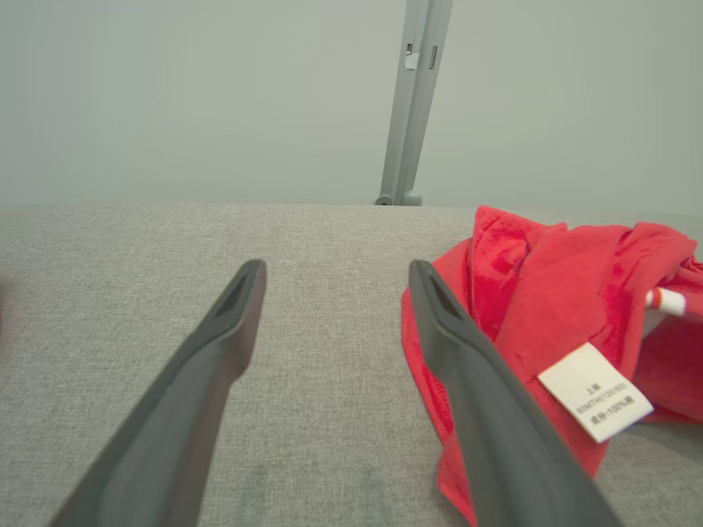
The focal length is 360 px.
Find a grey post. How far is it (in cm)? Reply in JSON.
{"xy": [408, 102], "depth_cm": 61.5}
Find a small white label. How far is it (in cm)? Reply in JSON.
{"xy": [594, 391], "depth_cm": 13.2}
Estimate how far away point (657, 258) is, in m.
0.17
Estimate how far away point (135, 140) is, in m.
0.61
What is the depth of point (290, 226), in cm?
33.5
